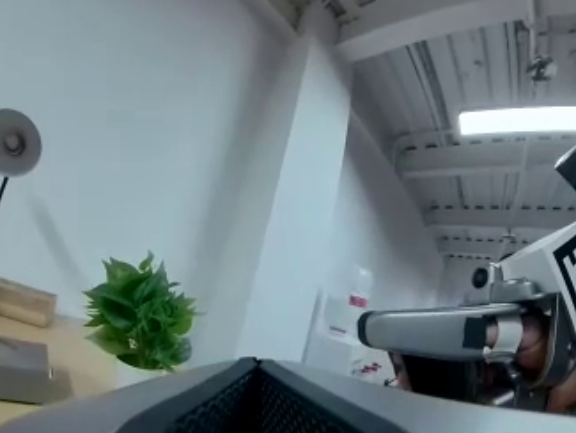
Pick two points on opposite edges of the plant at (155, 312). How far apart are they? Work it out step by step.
Actual size ≈ 18.4 cm
Edges: (88, 316), (193, 310)
Apparent size = √((193 − 88)² + (316 − 310)²) = 105 px
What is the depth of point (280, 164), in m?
1.193
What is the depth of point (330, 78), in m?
1.452
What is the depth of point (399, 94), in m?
2.065
